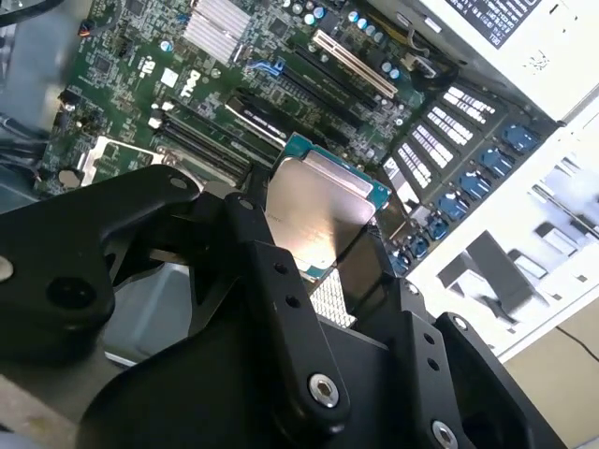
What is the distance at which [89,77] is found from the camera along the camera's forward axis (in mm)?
331

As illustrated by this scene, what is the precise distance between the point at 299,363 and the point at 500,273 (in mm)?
357

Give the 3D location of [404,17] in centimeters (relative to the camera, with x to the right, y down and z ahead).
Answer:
(7.3, -14.2, 25.3)

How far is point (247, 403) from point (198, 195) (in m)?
0.067

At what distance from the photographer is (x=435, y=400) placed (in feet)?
0.240

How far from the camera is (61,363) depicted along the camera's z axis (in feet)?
0.188

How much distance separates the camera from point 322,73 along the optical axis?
329mm

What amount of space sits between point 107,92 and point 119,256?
310 millimetres

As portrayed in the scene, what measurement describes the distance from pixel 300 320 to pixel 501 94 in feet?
0.811

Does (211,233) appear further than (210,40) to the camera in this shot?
No

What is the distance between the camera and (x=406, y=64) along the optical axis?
0.322 metres

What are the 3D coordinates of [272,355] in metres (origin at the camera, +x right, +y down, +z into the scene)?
(-0.005, 0.024, 0.066)

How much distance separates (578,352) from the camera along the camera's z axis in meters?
1.803

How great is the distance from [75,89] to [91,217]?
32.7 cm

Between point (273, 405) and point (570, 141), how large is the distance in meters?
0.231

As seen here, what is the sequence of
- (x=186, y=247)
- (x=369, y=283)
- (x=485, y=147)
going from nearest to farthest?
(x=186, y=247) → (x=369, y=283) → (x=485, y=147)

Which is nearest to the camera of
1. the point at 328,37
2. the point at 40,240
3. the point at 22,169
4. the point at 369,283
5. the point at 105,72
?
the point at 40,240

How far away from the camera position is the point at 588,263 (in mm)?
477

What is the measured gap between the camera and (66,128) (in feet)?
1.163

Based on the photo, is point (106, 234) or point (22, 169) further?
point (22, 169)

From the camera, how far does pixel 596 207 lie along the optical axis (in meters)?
0.424

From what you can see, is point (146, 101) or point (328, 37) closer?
point (328, 37)

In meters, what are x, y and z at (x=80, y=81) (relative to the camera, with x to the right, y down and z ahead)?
(-0.198, -0.129, 0.333)
